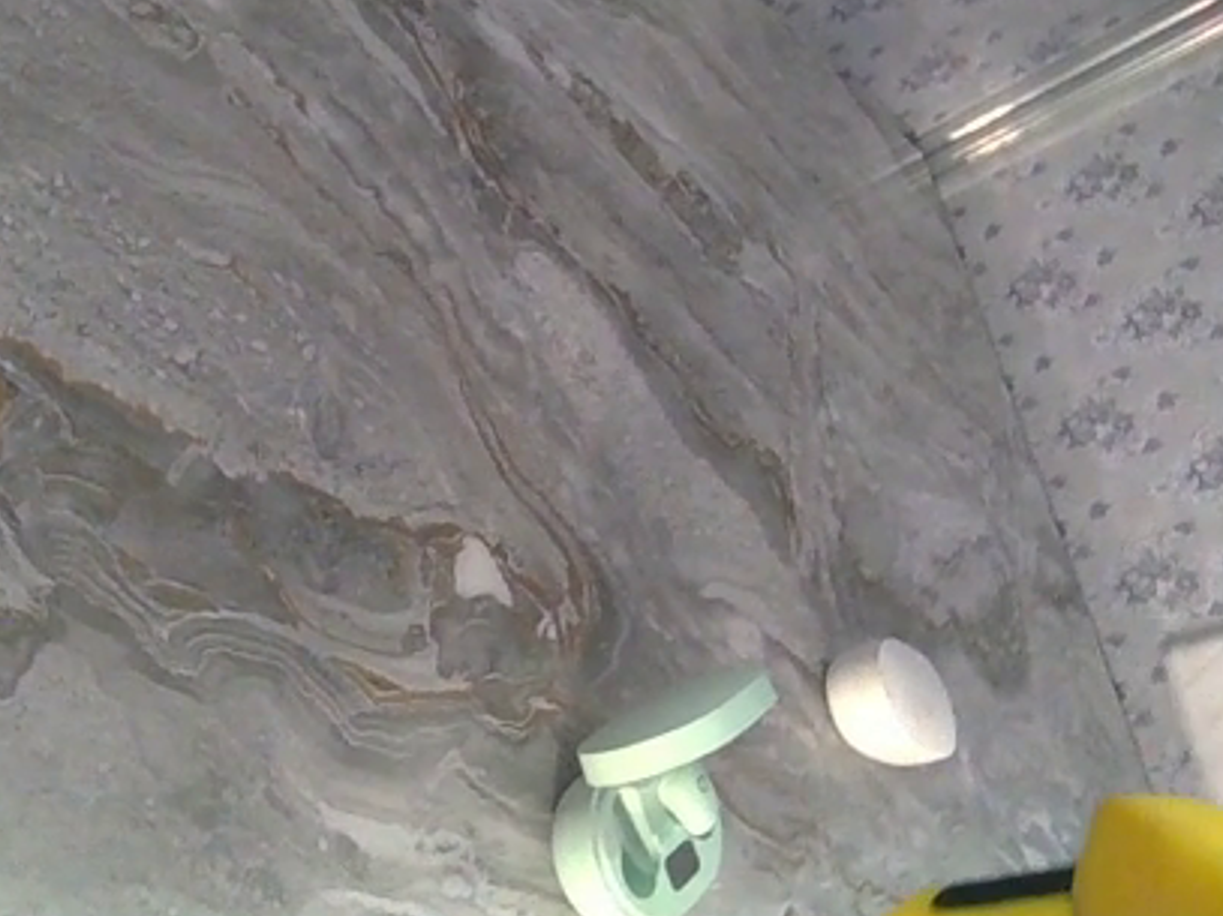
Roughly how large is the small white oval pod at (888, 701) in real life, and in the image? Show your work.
Actual span ≈ 4.8 cm
Opposite edges: (868, 641), (910, 767)
Apparent span = √((910 - 868)² + (767 - 641)²) = 133 px
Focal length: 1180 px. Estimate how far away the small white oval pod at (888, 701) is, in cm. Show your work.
Distance = focal length × actual span / apparent span = 1180 × 4.8 / 133 = 42.6 cm
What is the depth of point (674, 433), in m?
0.42
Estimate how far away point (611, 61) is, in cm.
50.2
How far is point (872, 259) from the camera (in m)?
0.68
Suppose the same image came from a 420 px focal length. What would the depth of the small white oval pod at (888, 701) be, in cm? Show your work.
Distance = focal length × actual span / apparent span = 420 × 4.8 / 133 = 15.2 cm
